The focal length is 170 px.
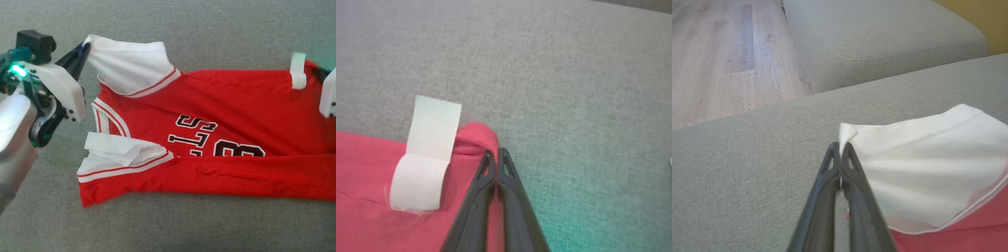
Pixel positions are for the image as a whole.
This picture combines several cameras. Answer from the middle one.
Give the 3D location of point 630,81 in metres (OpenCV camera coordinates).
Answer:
(0.094, -0.033, 0.134)

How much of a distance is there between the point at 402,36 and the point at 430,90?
0.069m

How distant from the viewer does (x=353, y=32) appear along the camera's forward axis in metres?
0.157

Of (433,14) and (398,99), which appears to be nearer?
(398,99)

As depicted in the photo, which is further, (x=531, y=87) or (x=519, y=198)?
(x=531, y=87)

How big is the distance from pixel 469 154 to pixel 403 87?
3.00 inches

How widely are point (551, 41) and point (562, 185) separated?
0.116 m

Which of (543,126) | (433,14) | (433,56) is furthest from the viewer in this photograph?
(433,14)

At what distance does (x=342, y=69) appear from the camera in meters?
0.137

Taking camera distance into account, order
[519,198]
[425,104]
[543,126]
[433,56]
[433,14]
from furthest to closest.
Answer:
[433,14], [433,56], [543,126], [425,104], [519,198]

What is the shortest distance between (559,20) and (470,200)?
170 mm

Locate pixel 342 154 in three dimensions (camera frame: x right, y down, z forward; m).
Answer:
(-0.104, 0.018, 0.102)

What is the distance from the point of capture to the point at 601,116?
12.1 centimetres

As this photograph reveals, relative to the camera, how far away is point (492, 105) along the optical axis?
12.2 cm

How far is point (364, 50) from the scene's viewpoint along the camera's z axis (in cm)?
14.6

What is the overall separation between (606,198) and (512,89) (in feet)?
0.300

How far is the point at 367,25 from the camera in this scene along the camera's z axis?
0.162 m

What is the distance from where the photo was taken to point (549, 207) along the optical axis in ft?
0.322

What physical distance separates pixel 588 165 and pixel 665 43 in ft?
0.454

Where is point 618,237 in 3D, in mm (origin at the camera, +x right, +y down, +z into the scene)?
(64, 63, 93)

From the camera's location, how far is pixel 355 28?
0.526ft

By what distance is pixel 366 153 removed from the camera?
103mm

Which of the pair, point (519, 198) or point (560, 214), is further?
point (560, 214)
